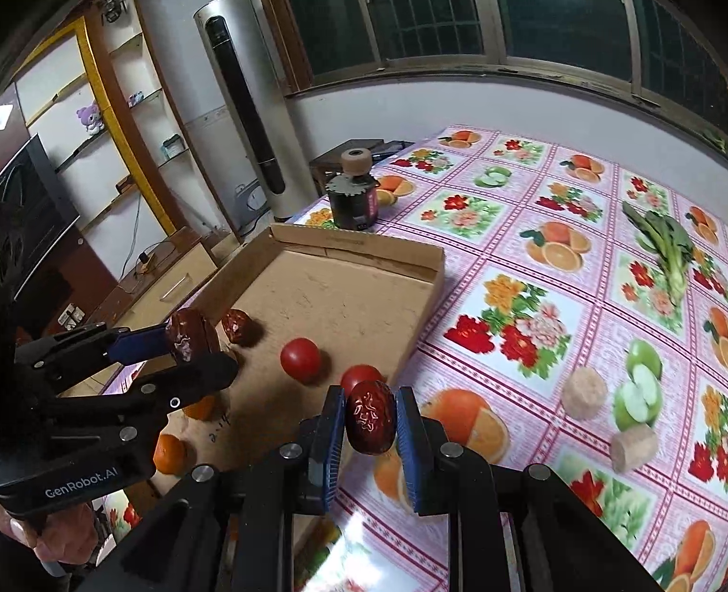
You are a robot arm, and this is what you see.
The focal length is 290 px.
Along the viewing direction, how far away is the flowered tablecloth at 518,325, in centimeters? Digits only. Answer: 21.1
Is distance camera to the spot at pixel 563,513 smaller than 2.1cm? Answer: No
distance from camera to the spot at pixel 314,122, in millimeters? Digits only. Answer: 1746
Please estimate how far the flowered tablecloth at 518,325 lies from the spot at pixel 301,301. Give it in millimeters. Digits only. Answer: 193
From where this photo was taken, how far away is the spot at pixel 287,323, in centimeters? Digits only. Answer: 25.7
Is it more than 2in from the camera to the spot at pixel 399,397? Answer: Yes
